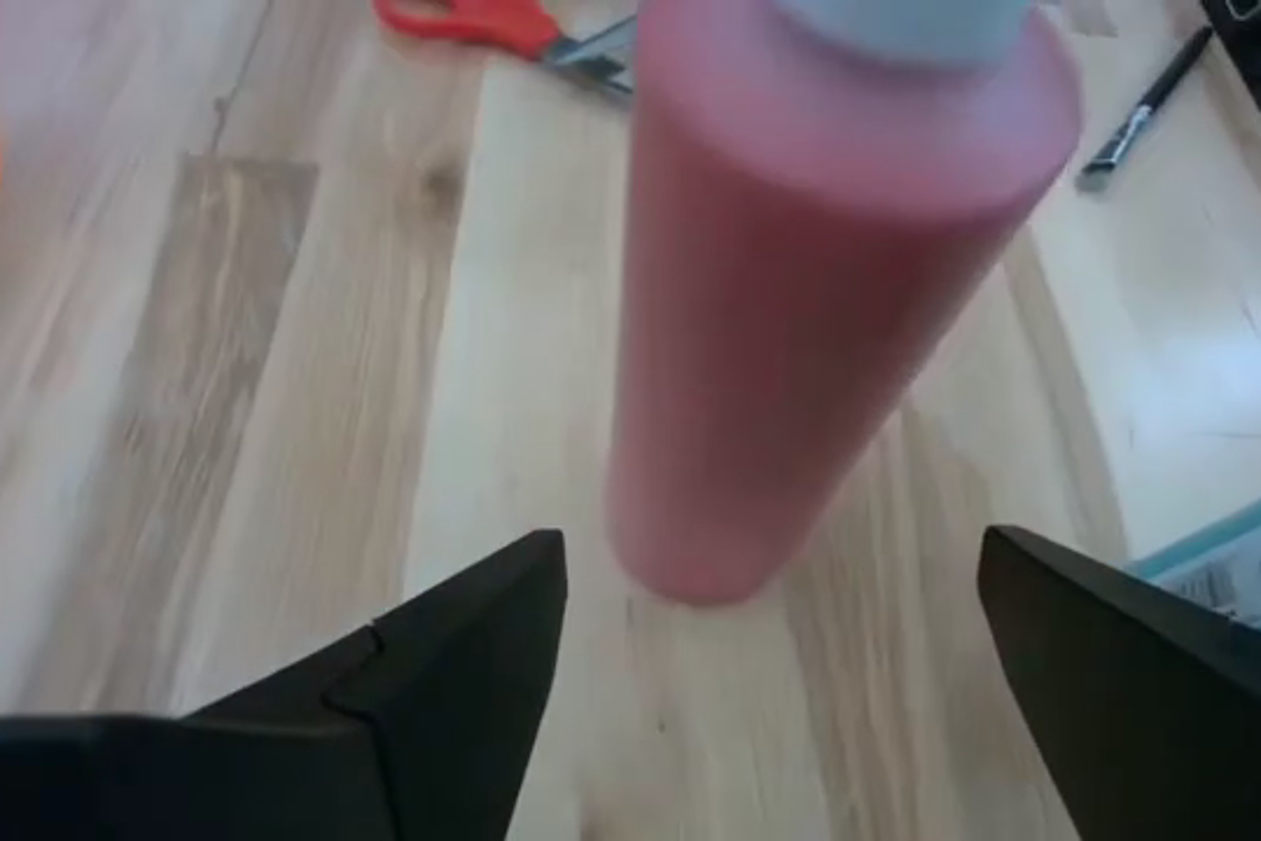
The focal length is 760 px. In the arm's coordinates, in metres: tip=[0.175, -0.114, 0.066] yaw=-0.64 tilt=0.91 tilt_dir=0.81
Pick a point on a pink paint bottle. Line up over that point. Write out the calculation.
Pink paint bottle: pixel (860, 124)
Spot straight below the gripper: (705, 691)
Error right in the picture ≈ -0.006 m (as if seen from straight overhead; perspective puts the point's pixel right of the landing spot)
Error up in the picture ≈ 0.021 m
Picture right, in the arm's axes = (cos(yaw), sin(yaw)) = (cos(-0.64), sin(-0.64)) = (0.802, -0.597)
Picture up, in the arm's axes = (-sin(yaw), cos(yaw)) = (0.597, 0.802)
Move = error right × picture right + error up × picture up = -0.006 × (0.802, -0.597) + 0.021 × (0.597, 0.802) = (0.008, 0.020) m
New position = tip + move = (0.175, -0.114) + (0.008, 0.020) = (0.183, -0.094) m
Length of the move = √(0.008² + 0.020²) = 0.022 m
Lined up before the move (within 0.02 m)? 0.022 ≥ 0.02, so no
